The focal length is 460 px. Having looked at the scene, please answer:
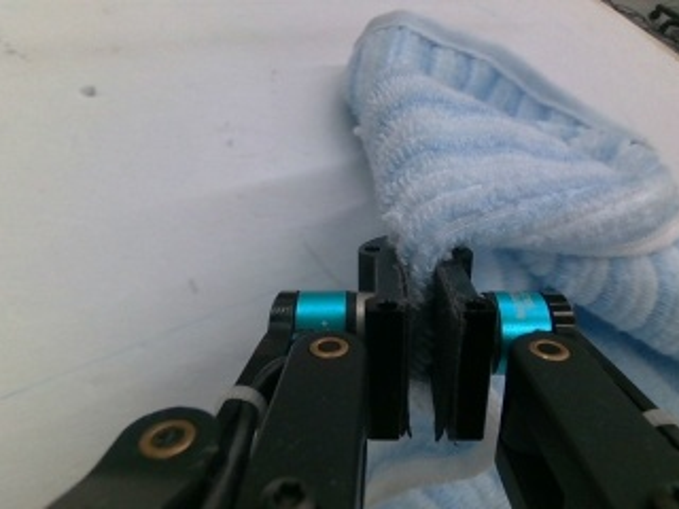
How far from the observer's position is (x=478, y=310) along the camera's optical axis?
0.259 ft

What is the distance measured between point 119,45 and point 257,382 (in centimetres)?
20.1

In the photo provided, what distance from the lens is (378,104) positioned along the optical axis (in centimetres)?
18.3

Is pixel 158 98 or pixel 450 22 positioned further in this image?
pixel 450 22

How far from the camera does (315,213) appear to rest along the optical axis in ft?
0.592

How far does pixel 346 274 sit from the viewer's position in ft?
0.545

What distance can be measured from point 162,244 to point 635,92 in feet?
1.238

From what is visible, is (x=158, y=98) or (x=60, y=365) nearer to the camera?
(x=60, y=365)

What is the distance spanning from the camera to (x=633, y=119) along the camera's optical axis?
32.0cm

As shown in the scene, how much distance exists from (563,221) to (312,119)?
0.129 meters

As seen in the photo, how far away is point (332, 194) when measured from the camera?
0.190m

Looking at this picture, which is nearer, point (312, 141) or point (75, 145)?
point (75, 145)

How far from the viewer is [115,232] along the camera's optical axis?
0.500 ft

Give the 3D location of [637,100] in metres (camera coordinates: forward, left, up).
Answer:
(0.344, -0.232, 0.120)

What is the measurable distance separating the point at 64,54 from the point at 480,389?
21.5cm

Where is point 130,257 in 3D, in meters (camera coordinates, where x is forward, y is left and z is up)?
(0.149, 0.066, -0.001)

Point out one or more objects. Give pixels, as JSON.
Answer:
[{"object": "towel", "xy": [518, 202]}]

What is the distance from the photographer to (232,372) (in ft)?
0.440
